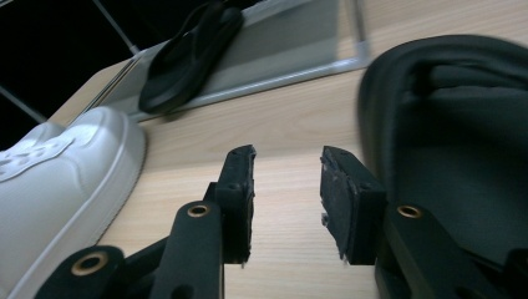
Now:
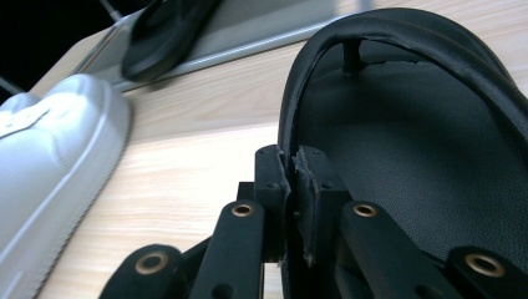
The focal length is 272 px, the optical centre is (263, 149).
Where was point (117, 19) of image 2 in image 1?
[135, 52]
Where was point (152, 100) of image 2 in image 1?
[166, 131]
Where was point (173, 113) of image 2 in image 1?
[186, 144]
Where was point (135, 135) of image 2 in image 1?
[149, 163]
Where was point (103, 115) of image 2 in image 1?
[122, 144]
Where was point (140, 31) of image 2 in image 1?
[157, 67]
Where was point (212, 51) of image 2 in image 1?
[223, 87]
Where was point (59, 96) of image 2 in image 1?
[83, 127]
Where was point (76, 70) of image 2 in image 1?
[95, 100]
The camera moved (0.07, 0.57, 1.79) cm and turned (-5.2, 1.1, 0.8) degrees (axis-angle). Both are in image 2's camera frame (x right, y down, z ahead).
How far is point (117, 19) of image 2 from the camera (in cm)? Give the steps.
Same point in image 1: (135, 52)
Lens distortion: small
With the camera's turn undone = (135, 52) rotated by (5.2, -1.1, -0.8) degrees = (122, 24)
Shift in x = 122 - 117 = 5 px, too small to triangulate
Estimated depth ≈ 56.3 cm
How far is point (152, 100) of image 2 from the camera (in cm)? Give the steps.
Same point in image 1: (166, 131)
Lens distortion: small
With the camera's turn undone = (166, 131) rotated by (5.2, -1.1, -0.8) degrees = (159, 107)
Shift in x = 159 - 152 = 7 px, too small to triangulate
Estimated depth ≈ 30.4 cm
